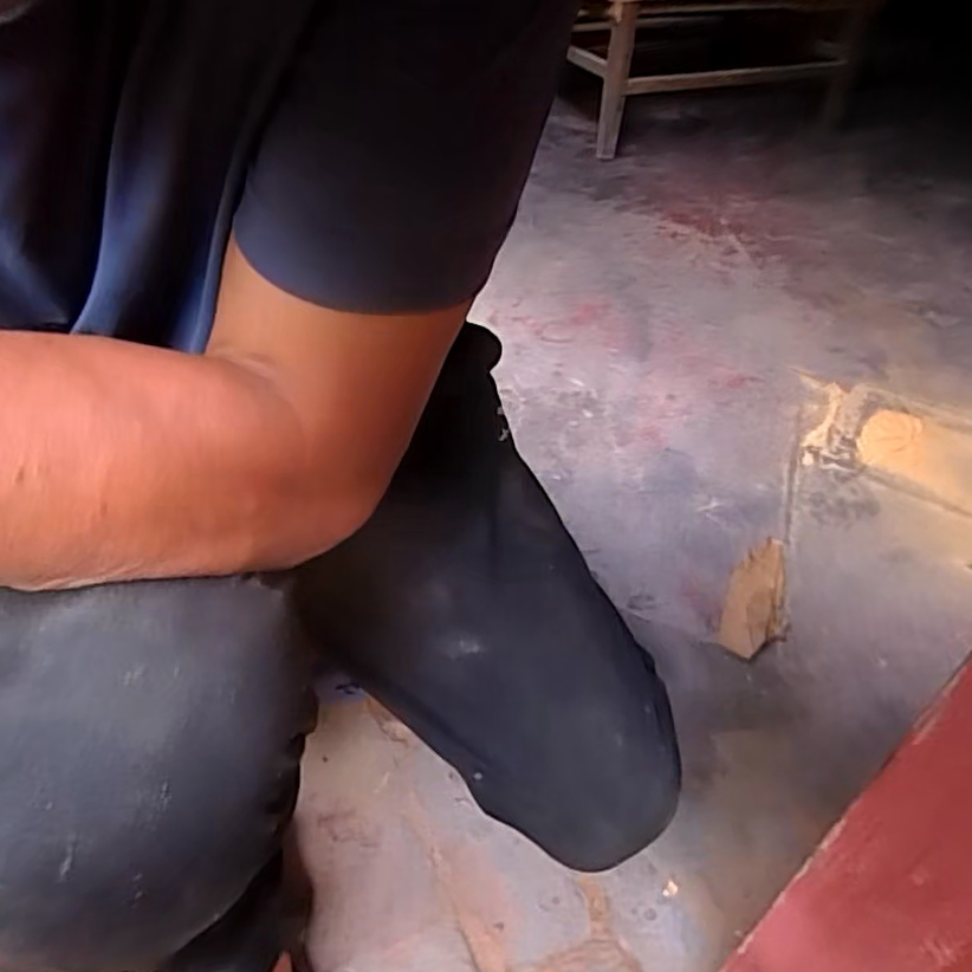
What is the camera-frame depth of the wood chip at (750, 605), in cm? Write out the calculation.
Edges: (768, 537), (745, 660)
Physical span across the line of sight ≈ 14.6 cm
Span in pixels = sqrt((768 - 745)^2 + (660 - 537)^2) = 125 px
Focal length ≈ 720 px
Depth = focal length * physical span / span in pixels = 720 * 14.6 / 125 = 84.1 cm
